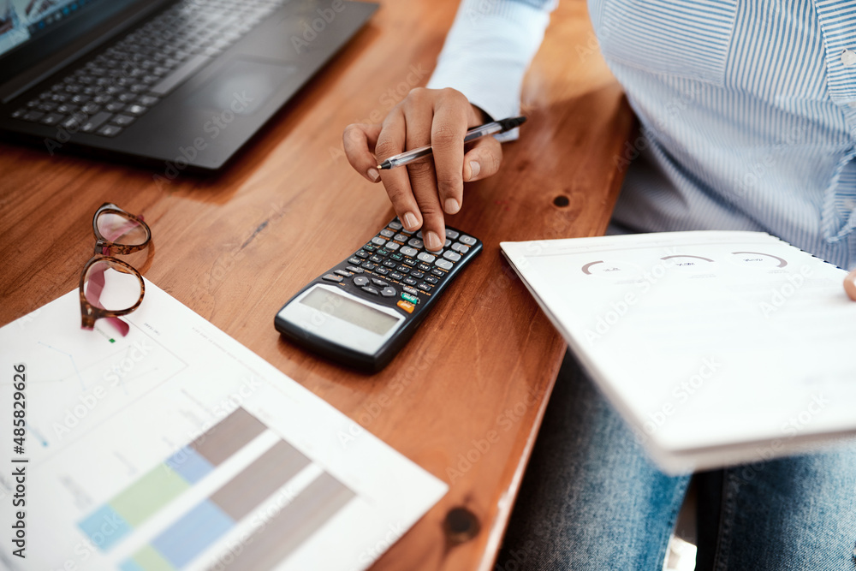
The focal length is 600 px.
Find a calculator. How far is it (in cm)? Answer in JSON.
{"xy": [375, 297], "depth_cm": 41.0}
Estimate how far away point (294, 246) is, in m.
0.47
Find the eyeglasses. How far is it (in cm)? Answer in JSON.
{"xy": [112, 272], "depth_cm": 44.9}
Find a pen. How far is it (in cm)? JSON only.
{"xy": [466, 139], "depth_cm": 50.6}
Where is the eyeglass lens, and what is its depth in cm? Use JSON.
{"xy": [110, 286], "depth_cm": 43.9}
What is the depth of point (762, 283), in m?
0.42
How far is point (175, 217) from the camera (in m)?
0.50
